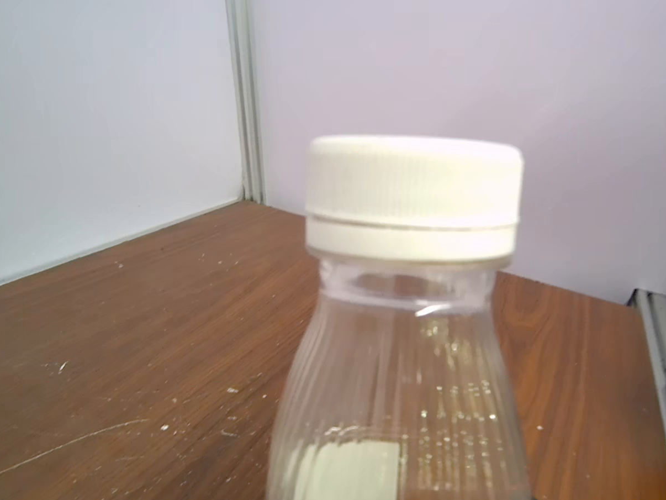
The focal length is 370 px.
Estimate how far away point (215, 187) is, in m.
0.71
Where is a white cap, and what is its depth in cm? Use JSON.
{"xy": [403, 198], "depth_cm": 5.9}
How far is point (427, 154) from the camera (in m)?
0.06
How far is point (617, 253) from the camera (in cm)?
53.5
